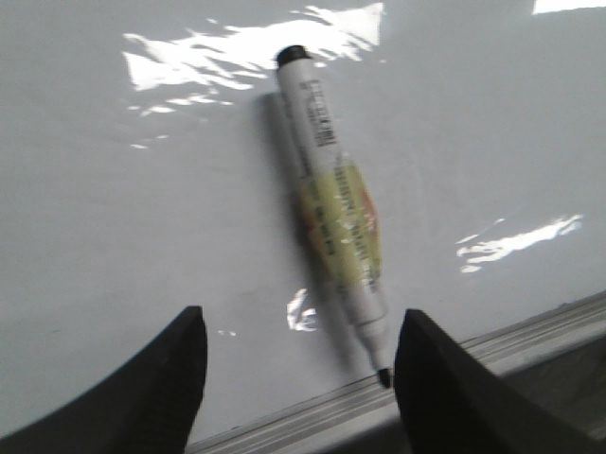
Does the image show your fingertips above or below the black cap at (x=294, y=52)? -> below
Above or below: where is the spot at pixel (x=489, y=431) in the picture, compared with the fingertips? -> below
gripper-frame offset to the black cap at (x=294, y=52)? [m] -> left 0.002m, up 0.065m and forward 0.086m
